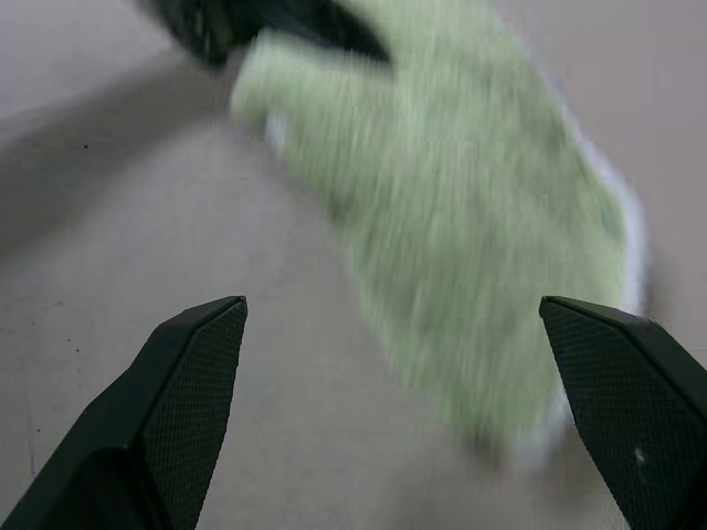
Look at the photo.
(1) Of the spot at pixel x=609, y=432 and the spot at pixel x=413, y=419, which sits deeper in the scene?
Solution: spot at pixel x=413, y=419
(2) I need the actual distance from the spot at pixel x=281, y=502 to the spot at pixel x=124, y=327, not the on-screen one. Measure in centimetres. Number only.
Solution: 9.5
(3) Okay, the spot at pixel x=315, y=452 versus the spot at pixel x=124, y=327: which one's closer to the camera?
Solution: spot at pixel x=315, y=452
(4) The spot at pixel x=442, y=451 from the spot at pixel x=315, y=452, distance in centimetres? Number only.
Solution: 4.5
